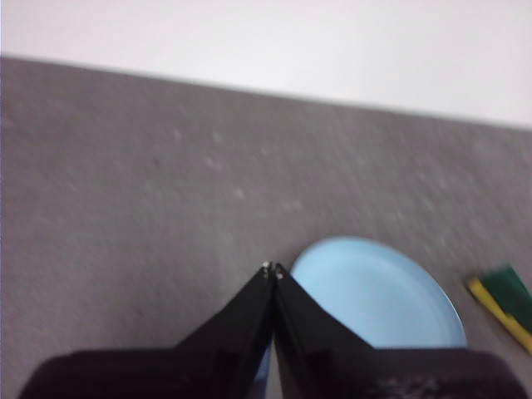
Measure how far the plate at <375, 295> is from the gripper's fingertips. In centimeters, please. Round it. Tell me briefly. Around 36 cm to the plate at <375, 295>.
